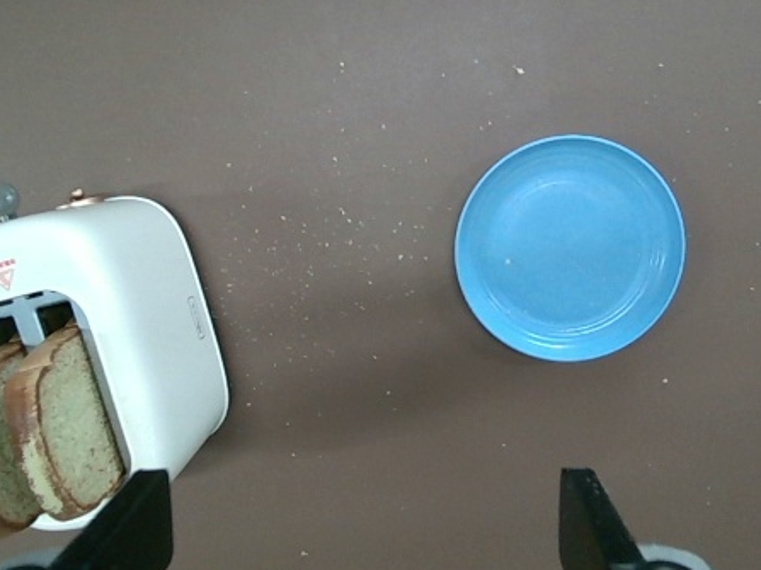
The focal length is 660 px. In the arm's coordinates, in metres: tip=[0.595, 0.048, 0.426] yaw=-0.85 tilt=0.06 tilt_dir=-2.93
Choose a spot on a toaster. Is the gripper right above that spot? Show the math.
Toaster: at (99, 261)
Spot straight below the gripper: (413, 233)
Error right in the image: about -0.207 m
Error up in the image: about 0.006 m (measured parallel to the ground, though from here the point appears below the landing spot)
Image right, in the arm's axes = (cos(yaw), sin(yaw)) = (cos(-0.85), sin(-0.85)) = (0.660, -0.751)
Image up, in the arm's axes = (-sin(yaw), cos(yaw)) = (0.751, 0.660)
Move = error right * image right + error up * image up = -0.207 * (0.660, -0.751) + 0.006 * (0.751, 0.660) = (-0.132, 0.159) m
Goal = tip + move = (0.595, 0.048) + (-0.132, 0.159) = (0.463, 0.207) m
Distance to move = sqrt((-0.132)^2 + 0.159^2) = 0.207 m
Lined up (within 0.02 m)? 0.207 >= 0.02, so no
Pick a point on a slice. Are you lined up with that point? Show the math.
Slice: at (60, 429)
Spot straight below the gripper: (413, 233)
Error right in the image: about -0.208 m
Error up in the image: about -0.086 m
Image right, in the arm's axes = (cos(yaw), sin(yaw)) = (cos(-0.85), sin(-0.85)) = (0.660, -0.751)
Image up, in the arm's axes = (-sin(yaw), cos(yaw)) = (0.751, 0.660)
Move = error right * image right + error up * image up = -0.208 * (0.660, -0.751) + (-0.086) * (0.751, 0.660) = (-0.202, 0.099) m
Goal = tip + move = (0.595, 0.048) + (-0.202, 0.099) = (0.393, 0.147) m
Distance to move = sqrt((-0.202)^2 + 0.099^2) = 0.225 m
Lined up (within 0.02 m)? 0.225 >= 0.02, so no
